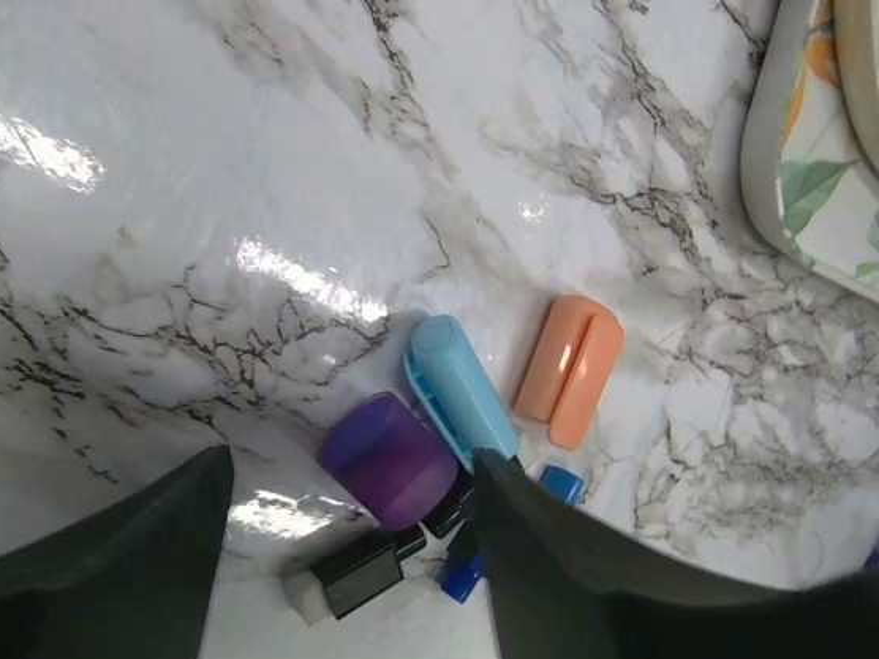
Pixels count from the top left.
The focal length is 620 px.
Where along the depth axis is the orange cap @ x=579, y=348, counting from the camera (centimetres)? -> Its depth is about 18.1 centimetres.
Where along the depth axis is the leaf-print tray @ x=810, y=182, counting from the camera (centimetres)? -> Its depth is about 23.8 centimetres.
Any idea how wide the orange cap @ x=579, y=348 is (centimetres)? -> 2.2 centimetres wide.
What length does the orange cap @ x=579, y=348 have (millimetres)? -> 38 millimetres or so.
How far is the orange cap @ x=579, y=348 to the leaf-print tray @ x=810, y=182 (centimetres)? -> Somewhere around 14.1 centimetres.
